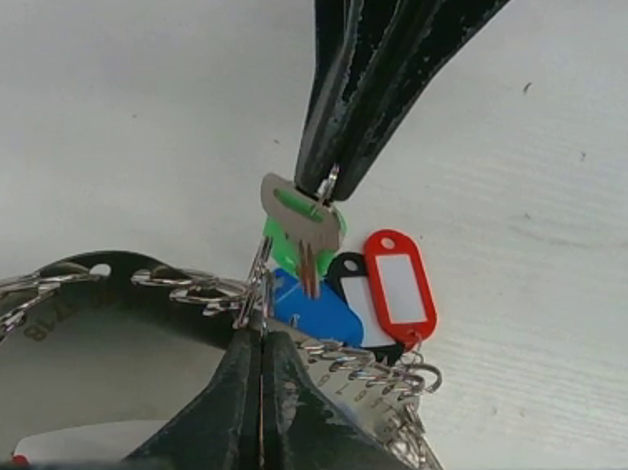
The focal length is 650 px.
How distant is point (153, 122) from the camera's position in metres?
0.274

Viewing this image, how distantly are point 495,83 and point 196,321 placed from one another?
20.6 cm

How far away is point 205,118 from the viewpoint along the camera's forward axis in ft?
0.906

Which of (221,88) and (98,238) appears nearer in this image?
(98,238)

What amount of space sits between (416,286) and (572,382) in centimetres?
6.7

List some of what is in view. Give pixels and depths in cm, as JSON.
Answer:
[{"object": "green tag", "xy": [284, 251], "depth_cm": 16.3}]

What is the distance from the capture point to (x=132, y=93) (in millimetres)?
279

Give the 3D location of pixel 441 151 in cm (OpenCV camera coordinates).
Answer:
(5.3, -3.5, 27.8)

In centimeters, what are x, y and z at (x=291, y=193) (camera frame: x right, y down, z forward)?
(-0.6, -1.0, 15.5)

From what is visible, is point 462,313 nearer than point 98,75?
Yes

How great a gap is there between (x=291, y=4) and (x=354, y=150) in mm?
187

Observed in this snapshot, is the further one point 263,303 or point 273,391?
point 263,303

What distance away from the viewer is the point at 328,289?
24.2cm

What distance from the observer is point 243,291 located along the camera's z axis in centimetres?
13.8

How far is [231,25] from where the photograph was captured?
11.67 inches

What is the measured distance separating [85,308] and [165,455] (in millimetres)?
57

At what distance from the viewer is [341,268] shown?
251mm

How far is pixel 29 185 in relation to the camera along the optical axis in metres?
0.259
